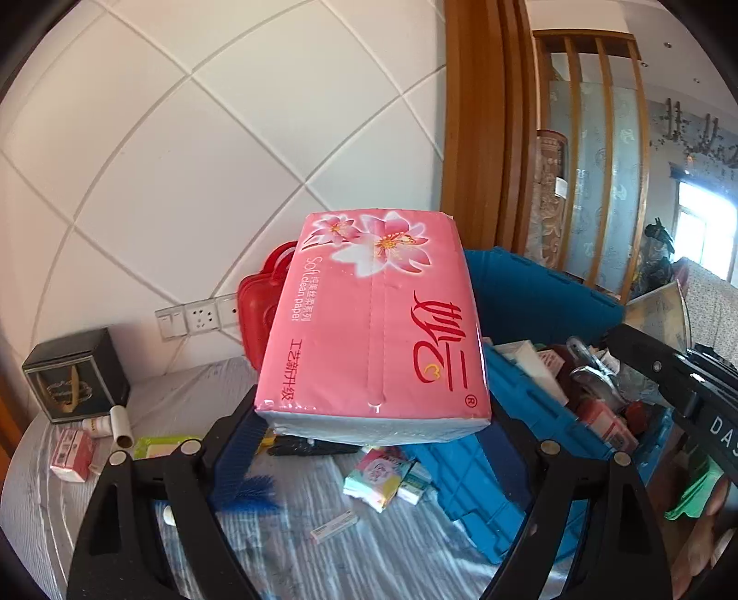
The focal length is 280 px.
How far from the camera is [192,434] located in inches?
17.95

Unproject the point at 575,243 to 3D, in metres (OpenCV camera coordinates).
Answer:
(1.173, -0.389, 1.249)

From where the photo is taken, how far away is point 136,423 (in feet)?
1.44

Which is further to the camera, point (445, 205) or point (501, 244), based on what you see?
point (501, 244)

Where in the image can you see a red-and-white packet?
(71, 454)

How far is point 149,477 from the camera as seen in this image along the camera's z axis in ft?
0.18

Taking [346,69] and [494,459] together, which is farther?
[346,69]

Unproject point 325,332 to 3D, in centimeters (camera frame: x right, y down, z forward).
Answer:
(-1.6, 0.7, 10.6)

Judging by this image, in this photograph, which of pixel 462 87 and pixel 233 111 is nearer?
pixel 233 111

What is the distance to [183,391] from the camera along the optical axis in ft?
1.85

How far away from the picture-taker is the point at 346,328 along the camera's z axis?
107 millimetres

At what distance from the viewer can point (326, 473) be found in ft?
1.41

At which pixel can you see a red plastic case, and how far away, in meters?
(258, 314), 0.547 meters

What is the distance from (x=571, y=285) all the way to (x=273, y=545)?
70.6 centimetres

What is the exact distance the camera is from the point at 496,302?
675 millimetres

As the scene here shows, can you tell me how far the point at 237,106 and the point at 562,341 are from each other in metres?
0.89

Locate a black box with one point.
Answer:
(76,378)

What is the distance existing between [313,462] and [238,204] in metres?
0.57

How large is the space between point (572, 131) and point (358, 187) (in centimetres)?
133.8

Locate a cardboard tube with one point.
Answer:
(122, 420)

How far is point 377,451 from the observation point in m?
0.44

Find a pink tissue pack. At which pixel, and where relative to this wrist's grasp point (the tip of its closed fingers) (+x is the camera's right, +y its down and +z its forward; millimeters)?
[373,333], offset (3, -27, -25)
